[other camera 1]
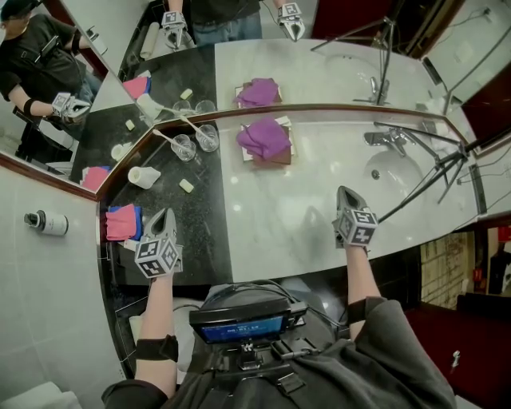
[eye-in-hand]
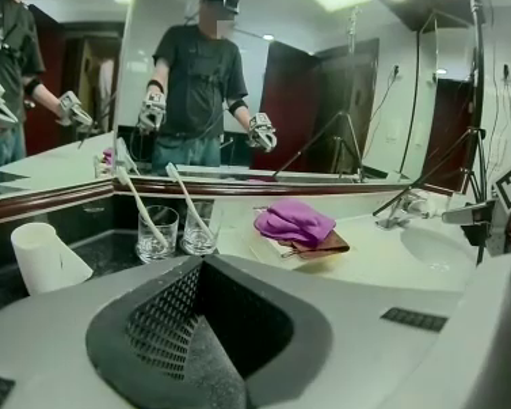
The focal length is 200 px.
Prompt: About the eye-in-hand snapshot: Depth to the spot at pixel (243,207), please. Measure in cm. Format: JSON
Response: {"value_cm": 53.5}

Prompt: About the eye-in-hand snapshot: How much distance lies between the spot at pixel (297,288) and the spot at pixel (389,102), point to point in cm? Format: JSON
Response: {"value_cm": 186.5}

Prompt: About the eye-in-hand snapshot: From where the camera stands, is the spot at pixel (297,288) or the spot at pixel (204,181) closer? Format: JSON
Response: {"value": "spot at pixel (297,288)"}

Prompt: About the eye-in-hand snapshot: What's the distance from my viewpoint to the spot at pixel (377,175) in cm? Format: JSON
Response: {"value_cm": 156.6}

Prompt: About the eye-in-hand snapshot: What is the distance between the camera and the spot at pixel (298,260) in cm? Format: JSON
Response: {"value_cm": 42.2}

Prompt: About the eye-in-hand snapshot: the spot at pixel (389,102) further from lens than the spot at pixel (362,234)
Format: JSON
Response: {"value": true}

